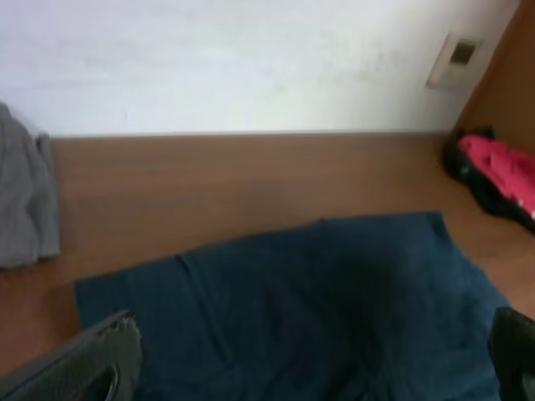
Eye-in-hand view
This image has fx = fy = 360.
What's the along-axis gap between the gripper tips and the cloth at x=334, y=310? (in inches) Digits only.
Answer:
8.9
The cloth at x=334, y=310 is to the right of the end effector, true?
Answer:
Yes.
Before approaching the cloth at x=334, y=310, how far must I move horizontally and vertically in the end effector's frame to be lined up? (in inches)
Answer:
right: 0.7, down: 8.0
